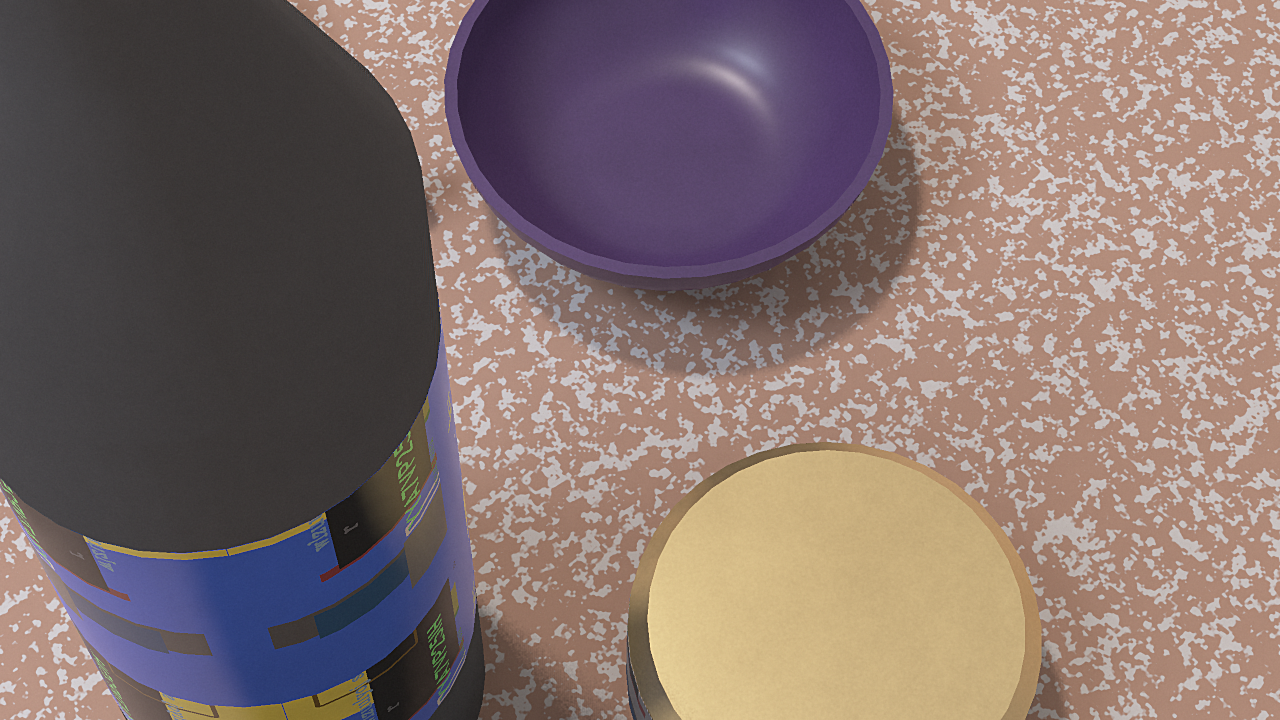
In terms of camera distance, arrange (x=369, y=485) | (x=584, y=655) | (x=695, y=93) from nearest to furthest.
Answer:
(x=369, y=485), (x=584, y=655), (x=695, y=93)

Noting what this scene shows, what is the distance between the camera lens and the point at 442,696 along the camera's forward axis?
1.447ft

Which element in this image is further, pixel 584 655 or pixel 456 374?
pixel 456 374

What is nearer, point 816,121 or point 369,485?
point 369,485

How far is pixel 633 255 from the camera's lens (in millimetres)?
533

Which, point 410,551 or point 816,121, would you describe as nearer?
point 410,551

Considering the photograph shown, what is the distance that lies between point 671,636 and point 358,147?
0.575 ft

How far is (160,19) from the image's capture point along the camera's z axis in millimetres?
268

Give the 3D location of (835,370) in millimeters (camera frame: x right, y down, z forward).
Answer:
(46, 2, 526)

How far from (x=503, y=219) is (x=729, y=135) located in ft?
0.236

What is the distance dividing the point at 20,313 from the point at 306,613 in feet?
0.294

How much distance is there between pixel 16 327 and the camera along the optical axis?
0.976ft

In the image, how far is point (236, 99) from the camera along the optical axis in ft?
0.932

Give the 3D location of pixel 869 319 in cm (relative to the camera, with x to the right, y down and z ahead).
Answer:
(5.4, -1.0, 53.3)

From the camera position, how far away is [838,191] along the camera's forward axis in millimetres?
526

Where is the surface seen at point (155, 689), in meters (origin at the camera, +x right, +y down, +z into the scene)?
(-0.085, 0.058, 0.396)

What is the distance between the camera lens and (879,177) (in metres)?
0.552

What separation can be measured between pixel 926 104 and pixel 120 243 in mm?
313

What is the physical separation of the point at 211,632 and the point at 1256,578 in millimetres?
248

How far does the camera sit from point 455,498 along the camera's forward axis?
1.302ft

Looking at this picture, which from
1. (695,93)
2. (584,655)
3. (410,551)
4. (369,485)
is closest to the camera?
(369,485)

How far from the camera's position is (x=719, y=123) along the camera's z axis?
0.555 metres

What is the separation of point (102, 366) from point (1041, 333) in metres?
0.286
